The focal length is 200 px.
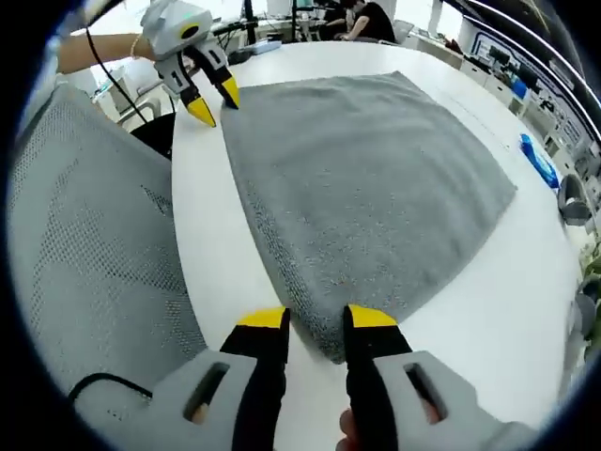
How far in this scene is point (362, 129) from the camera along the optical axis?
0.215 metres

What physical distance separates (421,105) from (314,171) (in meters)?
0.263

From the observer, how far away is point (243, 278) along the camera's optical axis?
13.4 cm

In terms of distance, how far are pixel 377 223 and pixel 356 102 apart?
0.199 metres

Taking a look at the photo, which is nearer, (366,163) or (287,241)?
(287,241)

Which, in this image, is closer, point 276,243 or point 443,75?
point 276,243

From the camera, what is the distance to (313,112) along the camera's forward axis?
0.754 feet

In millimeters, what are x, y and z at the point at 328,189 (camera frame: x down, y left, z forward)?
(-26, -15, 168)

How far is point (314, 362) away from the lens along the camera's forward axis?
0.106 meters

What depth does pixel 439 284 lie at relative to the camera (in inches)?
5.04

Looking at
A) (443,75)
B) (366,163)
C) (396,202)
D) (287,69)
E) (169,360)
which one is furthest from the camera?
(443,75)

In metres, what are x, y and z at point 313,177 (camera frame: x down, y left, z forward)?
(-0.038, -0.002, 0.175)

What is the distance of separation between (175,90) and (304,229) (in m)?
0.233

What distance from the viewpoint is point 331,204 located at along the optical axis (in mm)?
160

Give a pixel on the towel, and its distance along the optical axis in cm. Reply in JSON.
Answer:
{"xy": [366, 178], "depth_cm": 17.4}

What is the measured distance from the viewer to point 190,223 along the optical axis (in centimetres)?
15.5

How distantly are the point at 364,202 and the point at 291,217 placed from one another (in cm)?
6.2

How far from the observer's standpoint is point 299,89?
0.877ft
